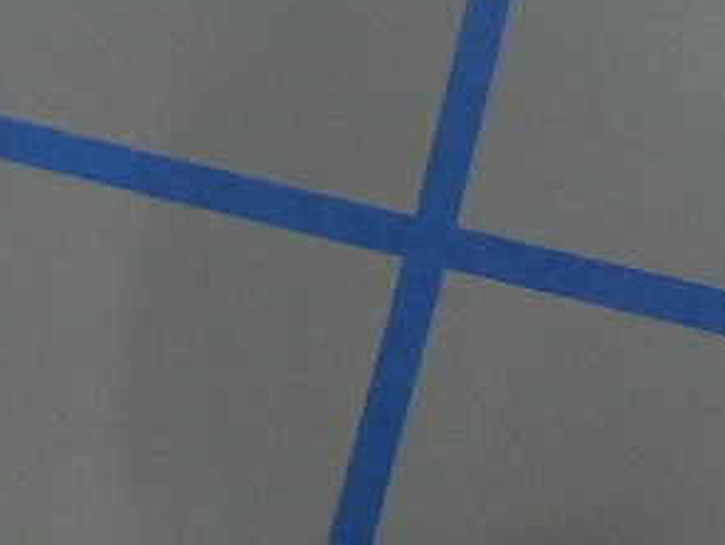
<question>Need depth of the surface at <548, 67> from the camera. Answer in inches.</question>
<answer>The surface at <548, 67> sits about 10.3 inches away.</answer>
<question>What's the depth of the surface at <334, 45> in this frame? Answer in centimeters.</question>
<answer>About 27.4 centimeters.</answer>
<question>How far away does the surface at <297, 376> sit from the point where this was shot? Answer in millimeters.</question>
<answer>Around 264 millimeters.</answer>
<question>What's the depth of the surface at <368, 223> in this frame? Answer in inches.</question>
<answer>That's 10.5 inches.</answer>
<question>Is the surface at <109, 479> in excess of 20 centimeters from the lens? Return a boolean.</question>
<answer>True</answer>
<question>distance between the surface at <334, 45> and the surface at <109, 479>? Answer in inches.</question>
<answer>roughly 4.4 inches</answer>
